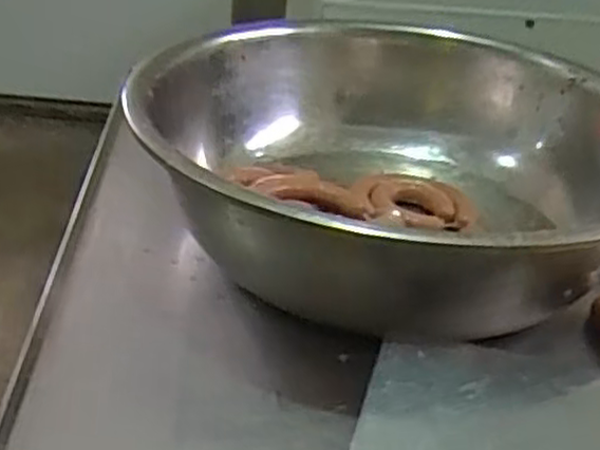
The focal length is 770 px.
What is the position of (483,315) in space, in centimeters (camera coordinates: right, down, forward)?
(21.6, 10.6, 90.4)

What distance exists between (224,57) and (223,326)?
0.46 m

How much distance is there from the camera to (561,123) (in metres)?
1.23

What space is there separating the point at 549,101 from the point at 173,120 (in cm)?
60.6

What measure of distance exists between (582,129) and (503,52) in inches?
6.98

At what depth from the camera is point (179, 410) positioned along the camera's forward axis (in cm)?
87.9

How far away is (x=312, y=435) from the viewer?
816 millimetres

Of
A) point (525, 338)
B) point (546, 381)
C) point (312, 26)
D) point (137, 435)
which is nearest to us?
point (546, 381)

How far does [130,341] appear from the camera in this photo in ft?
3.27

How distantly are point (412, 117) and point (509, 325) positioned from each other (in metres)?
0.48

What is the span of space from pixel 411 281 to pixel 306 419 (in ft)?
0.62

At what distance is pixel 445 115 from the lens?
1282 mm

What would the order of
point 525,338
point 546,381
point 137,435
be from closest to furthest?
point 546,381, point 137,435, point 525,338

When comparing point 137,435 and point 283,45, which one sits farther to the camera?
point 283,45

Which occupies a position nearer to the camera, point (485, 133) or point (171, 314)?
point (171, 314)

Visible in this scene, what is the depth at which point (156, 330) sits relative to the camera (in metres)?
1.00

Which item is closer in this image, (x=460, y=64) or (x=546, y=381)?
(x=546, y=381)

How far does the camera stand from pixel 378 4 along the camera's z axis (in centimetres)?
199.3

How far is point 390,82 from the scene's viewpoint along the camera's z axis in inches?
50.02

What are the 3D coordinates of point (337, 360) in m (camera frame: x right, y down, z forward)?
(0.044, 0.160, 0.901)

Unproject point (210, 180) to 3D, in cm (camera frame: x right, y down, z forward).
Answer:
(-9.6, -4.8, 82.6)

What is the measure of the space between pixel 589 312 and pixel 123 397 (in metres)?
0.61

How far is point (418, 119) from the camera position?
1301 millimetres
